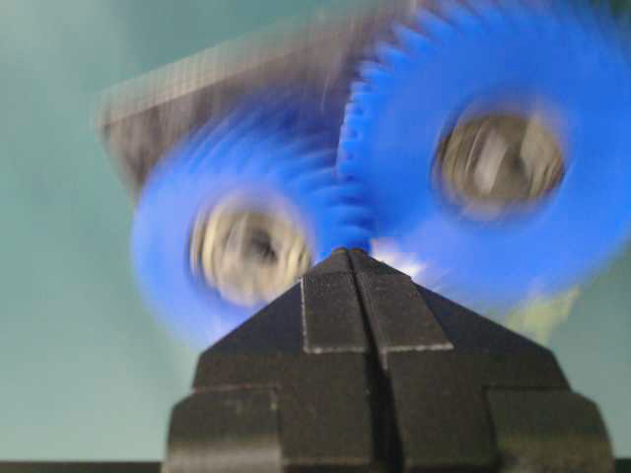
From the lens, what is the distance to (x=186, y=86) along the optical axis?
0.206 m

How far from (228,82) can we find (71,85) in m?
0.056

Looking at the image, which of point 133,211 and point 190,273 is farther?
point 133,211

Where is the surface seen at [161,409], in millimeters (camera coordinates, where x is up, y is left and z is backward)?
(-70, 64, -274)

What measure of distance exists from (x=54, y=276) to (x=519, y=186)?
17.8 centimetres

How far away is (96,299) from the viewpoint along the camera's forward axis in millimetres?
253

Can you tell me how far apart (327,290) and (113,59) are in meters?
0.130

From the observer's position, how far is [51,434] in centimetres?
28.5

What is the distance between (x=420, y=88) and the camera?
0.152 metres

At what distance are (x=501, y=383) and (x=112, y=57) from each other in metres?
0.171

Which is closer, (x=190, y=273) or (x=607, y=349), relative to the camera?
(x=190, y=273)

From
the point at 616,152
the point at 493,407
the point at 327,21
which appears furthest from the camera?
the point at 327,21

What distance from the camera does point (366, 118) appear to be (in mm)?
168

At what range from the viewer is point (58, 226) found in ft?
0.787

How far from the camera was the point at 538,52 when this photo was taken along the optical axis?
146 millimetres

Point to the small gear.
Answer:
(247, 247)

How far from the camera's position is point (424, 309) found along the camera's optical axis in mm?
111

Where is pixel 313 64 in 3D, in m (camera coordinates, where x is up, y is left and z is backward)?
(0.055, 0.000, -0.195)
